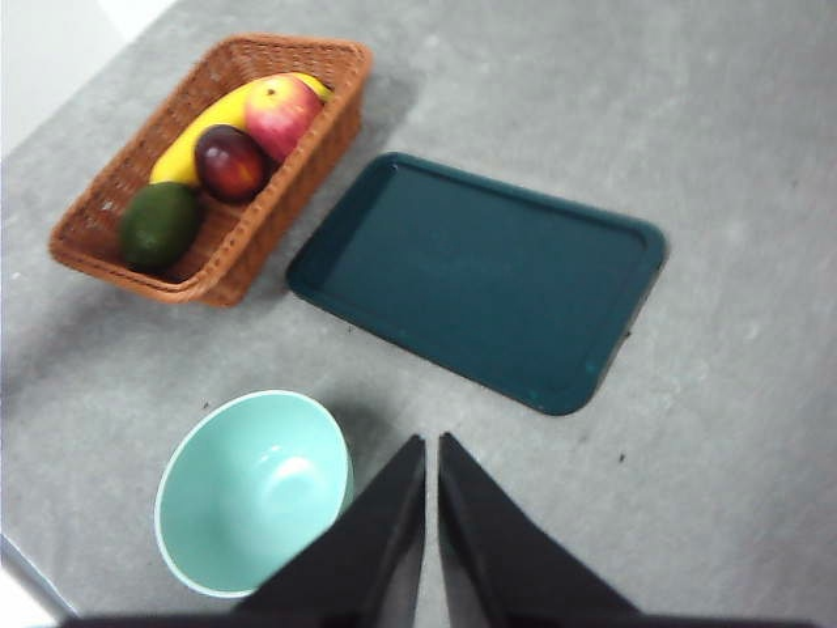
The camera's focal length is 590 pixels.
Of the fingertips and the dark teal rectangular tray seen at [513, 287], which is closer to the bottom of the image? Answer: The fingertips
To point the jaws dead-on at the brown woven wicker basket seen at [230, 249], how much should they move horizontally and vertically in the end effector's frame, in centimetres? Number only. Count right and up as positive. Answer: [-14.7, -4.3]
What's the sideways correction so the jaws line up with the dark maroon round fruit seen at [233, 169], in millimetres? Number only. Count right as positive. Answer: -167
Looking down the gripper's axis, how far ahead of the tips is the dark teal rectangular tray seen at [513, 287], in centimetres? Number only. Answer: 30.6
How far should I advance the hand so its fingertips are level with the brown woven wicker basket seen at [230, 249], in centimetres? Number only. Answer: 32.2
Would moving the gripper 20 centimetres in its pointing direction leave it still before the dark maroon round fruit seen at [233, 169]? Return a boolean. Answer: True
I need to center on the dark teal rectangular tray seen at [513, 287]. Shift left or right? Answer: right
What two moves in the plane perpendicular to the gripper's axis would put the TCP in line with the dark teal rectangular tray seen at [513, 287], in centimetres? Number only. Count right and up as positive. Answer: [6.2, -6.8]
